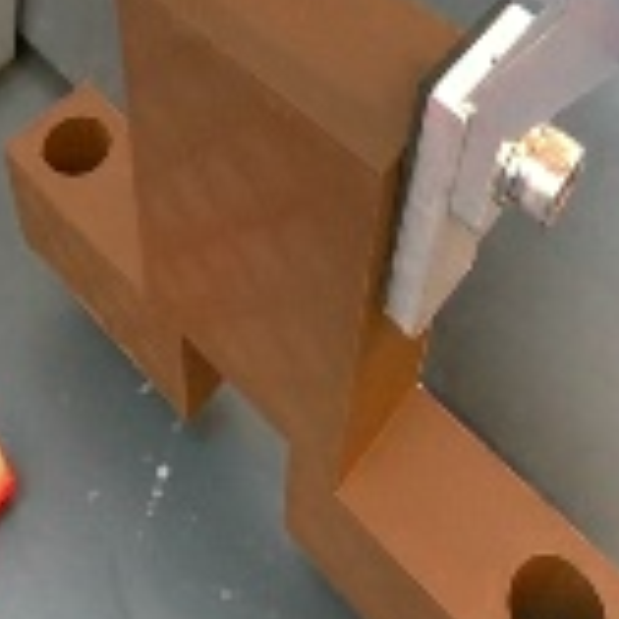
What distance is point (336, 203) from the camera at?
about 12.9 centimetres
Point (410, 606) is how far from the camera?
about 17.7 centimetres
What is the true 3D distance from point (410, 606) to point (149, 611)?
about 6.9 centimetres
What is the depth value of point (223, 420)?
about 23.0 centimetres
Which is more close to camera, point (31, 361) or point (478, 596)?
point (478, 596)
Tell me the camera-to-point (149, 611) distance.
about 19.9 centimetres
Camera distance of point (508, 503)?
about 18.2 centimetres
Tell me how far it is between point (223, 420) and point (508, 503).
about 8.6 centimetres
